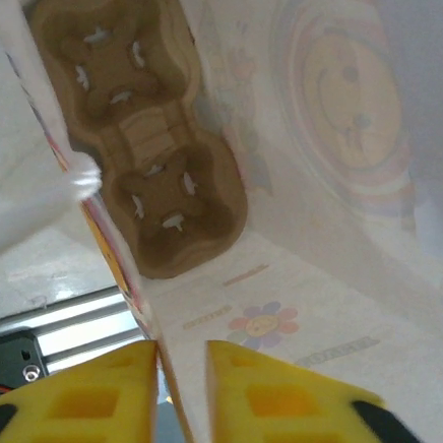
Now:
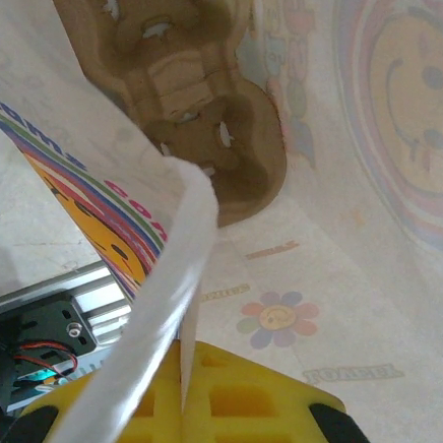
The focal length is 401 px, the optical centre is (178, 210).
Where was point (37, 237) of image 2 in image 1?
[10, 267]
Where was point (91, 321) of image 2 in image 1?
[49, 367]
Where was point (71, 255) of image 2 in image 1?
[43, 289]
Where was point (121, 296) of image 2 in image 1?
[87, 340]
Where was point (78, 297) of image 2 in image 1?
[41, 337]
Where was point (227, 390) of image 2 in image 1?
on the gripper
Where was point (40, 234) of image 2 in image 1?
[14, 264]
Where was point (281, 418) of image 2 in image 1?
on the gripper
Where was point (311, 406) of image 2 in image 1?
on the gripper
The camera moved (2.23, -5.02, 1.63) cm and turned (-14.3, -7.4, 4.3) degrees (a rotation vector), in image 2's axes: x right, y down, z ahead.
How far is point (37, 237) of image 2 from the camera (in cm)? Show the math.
Match in image 1: (10, 267)
Lens distortion: small
Without the rotation = (10, 267) rotated by (14.3, 7.4, -4.3) degrees = (70, 176)
Shift in y = 176 − 237 = -61 px
Pixels from centre = 176 − 210 = -34 px
Depth = (focal length × move down − pixels from centre × move ahead) / shift = (401 × (-5.02) − (-34) × 1.63) / (-61) = (-2013.02 − (-55.42)) / (-61) = -1957.6 / (-61) = 32.1 cm
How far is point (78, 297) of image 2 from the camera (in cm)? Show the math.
Match in image 1: (41, 337)
Lens distortion: small
Without the rotation = (41, 337) rotated by (14.3, 7.4, -4.3) degrees = (107, 238)
Shift in y = 238 − 297 = -59 px
Pixels from centre = 238 − 210 = 28 px
Depth = (focal length × move down − pixels from centre × move ahead) / shift = (401 × (-5.02) − 28 × 1.63) / (-59) = (-2013.02 − 45.64) / (-59) = -2058.66 / (-59) = 34.9 cm
